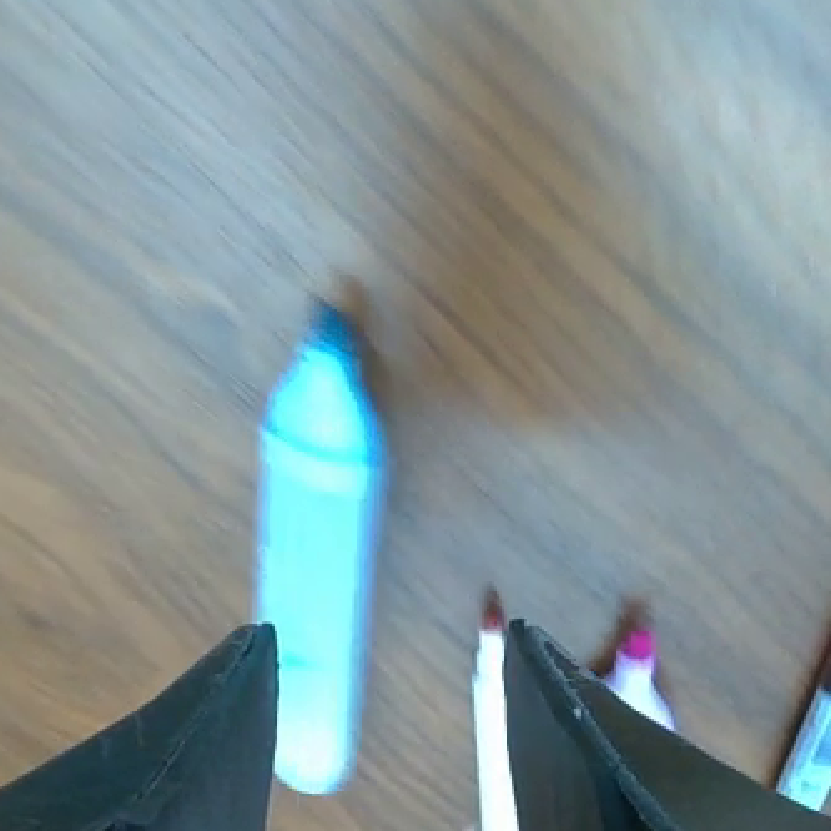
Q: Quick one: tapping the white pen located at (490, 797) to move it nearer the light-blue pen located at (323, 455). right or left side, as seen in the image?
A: Right
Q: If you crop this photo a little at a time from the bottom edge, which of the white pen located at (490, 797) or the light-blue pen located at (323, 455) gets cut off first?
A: The white pen
